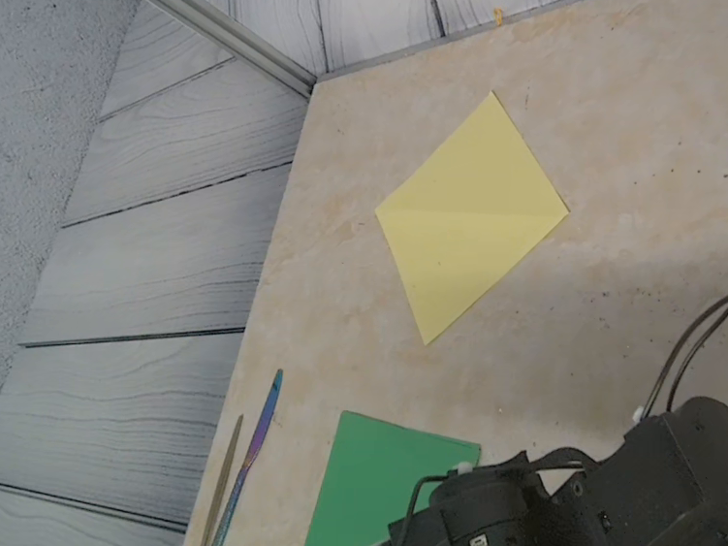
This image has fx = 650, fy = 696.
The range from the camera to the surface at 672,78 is 52 cm.
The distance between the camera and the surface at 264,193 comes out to 95 cm.
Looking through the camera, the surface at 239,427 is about 83 cm away.
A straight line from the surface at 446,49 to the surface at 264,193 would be 33 cm long.
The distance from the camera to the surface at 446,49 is 76 cm.
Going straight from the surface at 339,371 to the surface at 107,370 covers 29 cm.
